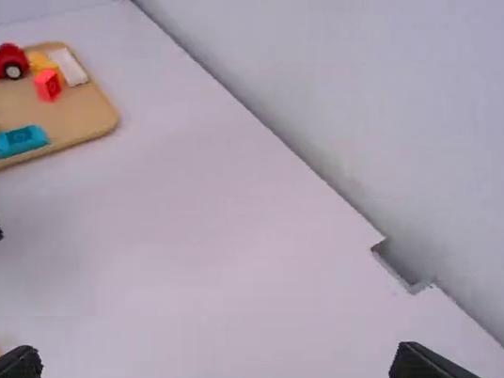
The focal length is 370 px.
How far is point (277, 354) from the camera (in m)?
0.33
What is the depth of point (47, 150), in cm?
46.9
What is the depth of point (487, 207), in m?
0.33
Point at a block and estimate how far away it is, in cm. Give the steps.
Position in the image: (47, 82)
Endpoints: (36, 89), (58, 82)
Size in pixels = sqrt((58 - 36)^2 + (89 - 82)^2) = 23 px
Actual size ≈ 3.2 cm
Depth = focal length * actual size / size in pixels = 370 * 3.2 / 23 = 51.5 cm
